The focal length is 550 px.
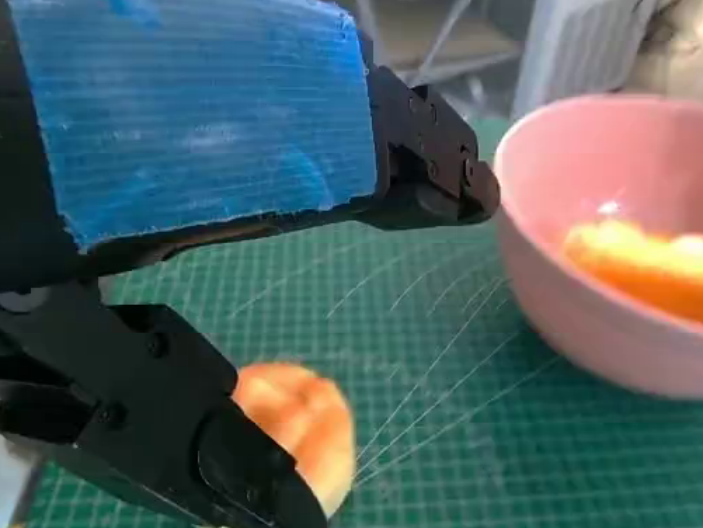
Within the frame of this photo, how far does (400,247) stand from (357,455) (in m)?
0.157

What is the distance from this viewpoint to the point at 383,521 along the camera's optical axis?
240 mm

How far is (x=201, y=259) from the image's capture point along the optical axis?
1.202 feet

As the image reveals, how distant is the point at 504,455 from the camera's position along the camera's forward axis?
0.862 ft

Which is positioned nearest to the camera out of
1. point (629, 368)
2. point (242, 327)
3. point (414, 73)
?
point (629, 368)

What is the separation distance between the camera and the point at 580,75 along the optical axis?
161.8cm

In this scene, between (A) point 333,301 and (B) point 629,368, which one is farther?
(A) point 333,301

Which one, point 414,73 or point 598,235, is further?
point 414,73

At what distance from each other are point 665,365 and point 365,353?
6.01 inches

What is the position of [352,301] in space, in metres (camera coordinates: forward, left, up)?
(0.340, -0.001, -0.023)

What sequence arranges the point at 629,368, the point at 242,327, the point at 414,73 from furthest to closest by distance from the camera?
the point at 414,73
the point at 242,327
the point at 629,368

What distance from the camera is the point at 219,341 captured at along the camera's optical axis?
1.032 feet

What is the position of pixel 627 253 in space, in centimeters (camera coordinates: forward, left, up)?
(26.8, -13.8, 0.5)

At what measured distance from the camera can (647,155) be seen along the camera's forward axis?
0.339m

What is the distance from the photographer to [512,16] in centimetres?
142.6

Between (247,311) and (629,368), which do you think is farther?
(247,311)

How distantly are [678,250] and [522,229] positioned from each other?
90 millimetres

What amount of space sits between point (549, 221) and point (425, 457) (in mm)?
166

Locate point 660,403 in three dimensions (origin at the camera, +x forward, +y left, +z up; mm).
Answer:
(284, -167, -75)

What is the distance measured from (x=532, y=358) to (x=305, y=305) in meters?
0.137

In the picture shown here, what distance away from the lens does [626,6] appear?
158.7 cm

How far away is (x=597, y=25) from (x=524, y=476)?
161.2cm

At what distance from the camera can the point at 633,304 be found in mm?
203
